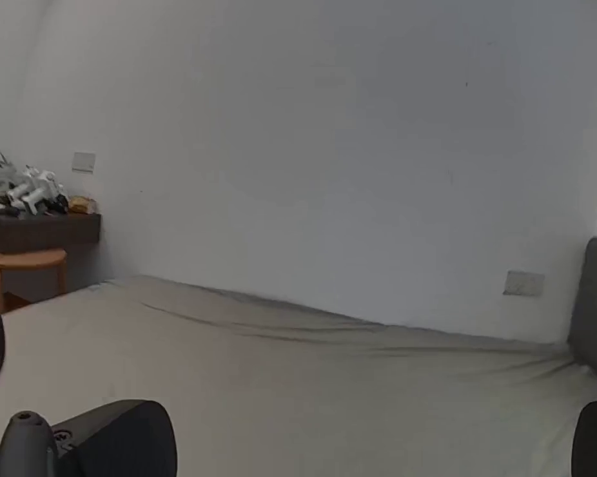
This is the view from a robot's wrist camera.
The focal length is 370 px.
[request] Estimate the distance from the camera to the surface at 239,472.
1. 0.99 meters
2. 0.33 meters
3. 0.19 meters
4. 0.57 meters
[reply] 4.
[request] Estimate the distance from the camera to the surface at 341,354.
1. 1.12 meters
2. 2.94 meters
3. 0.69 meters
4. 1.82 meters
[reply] 1.
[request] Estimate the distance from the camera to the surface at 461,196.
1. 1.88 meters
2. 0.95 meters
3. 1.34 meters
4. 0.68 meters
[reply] 3.
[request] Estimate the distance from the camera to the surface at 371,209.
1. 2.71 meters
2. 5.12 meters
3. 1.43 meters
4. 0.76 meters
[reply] 3.
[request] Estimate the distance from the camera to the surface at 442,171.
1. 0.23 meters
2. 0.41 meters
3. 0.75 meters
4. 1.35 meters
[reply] 4.
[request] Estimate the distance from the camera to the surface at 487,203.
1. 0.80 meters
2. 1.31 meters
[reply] 2.
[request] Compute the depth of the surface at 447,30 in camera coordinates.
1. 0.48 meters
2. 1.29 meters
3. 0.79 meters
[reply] 2.
